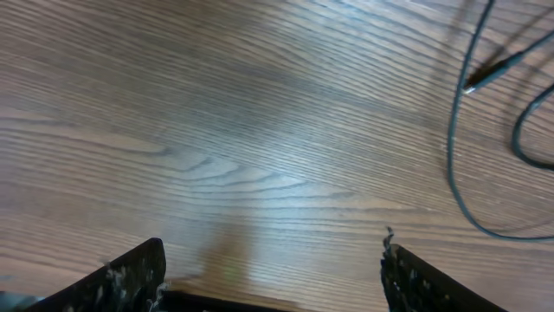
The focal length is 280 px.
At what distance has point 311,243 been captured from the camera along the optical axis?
1.022ft

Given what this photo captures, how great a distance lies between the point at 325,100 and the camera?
0.23 metres

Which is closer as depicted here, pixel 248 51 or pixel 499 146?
pixel 248 51

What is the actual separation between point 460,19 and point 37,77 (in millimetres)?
326

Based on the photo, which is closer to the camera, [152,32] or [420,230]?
[152,32]

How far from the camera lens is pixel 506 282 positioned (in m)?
0.34

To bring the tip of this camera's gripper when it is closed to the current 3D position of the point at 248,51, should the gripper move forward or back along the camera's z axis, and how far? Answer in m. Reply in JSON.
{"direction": "forward", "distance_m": 0.117}

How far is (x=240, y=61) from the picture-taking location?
8.50 inches

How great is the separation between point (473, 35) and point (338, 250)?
0.24 meters

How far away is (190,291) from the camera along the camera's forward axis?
35.4cm

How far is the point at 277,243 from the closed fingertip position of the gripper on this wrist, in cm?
22.5

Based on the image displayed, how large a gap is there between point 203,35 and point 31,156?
0.20 metres

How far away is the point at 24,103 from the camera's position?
0.763 feet

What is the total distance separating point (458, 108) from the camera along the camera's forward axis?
23.4 cm

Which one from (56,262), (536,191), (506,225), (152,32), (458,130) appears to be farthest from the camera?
(56,262)

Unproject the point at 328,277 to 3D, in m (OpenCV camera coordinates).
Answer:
(0.062, 0.147, 0.340)

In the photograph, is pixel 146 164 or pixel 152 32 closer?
pixel 152 32

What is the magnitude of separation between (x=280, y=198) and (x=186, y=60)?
15.2 centimetres

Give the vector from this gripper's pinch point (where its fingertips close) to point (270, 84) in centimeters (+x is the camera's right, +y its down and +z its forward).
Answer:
(-0.5, -9.1, 13.0)

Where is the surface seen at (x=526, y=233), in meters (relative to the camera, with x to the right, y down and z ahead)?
(0.272, 0.084, 0.304)

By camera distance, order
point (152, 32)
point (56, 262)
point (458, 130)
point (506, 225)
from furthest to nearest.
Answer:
1. point (56, 262)
2. point (506, 225)
3. point (458, 130)
4. point (152, 32)

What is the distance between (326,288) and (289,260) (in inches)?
2.73

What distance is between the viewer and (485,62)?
0.22m

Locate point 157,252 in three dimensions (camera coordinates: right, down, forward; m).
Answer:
(-0.039, 0.031, 0.089)

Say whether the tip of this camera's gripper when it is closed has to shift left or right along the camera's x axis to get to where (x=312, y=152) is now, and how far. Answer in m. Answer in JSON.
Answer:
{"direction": "right", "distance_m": 0.032}

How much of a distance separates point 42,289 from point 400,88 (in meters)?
0.47

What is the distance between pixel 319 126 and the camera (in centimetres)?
24.2
